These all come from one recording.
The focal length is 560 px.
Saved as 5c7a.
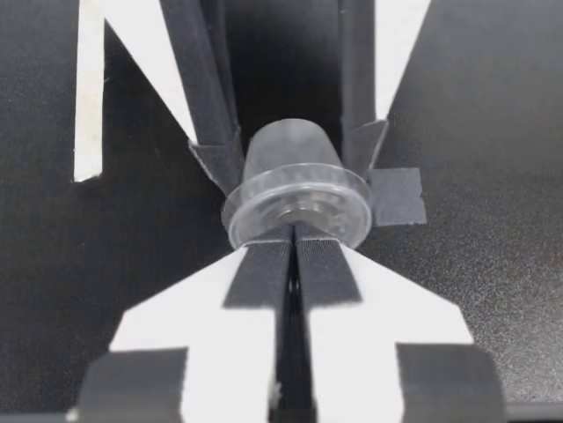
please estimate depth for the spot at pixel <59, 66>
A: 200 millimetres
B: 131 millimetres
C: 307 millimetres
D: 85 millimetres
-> A
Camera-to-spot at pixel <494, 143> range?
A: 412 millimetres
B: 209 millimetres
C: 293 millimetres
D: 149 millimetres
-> B
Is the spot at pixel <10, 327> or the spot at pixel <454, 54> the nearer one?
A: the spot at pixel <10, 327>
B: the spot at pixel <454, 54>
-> A
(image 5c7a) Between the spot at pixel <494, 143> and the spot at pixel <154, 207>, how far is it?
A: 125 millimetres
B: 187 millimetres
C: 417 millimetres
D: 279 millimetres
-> A
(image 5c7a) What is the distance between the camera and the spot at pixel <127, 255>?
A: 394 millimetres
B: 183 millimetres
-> B
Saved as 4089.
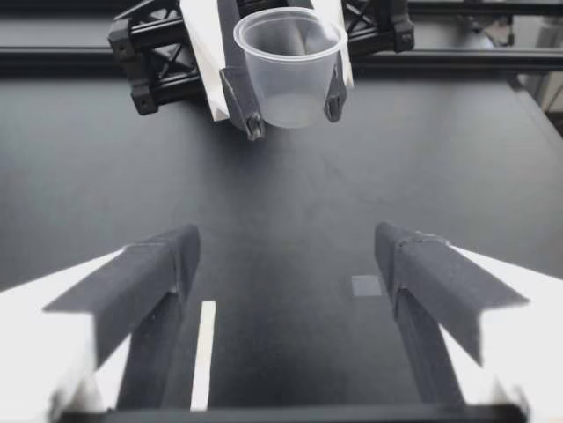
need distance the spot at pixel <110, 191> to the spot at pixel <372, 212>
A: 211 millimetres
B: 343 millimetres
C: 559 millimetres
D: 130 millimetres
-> A
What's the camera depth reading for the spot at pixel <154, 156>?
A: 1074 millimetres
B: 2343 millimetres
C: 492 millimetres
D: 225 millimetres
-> C
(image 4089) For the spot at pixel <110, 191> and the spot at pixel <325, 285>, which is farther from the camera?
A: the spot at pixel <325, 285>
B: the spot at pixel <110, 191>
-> B
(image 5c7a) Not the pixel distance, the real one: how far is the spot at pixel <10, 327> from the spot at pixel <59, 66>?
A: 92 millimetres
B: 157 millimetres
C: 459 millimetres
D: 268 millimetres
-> A
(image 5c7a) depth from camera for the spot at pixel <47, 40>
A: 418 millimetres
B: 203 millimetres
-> B
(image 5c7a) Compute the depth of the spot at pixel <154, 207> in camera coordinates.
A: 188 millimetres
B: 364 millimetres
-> A
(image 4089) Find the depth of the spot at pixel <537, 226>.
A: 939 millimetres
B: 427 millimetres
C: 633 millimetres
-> B
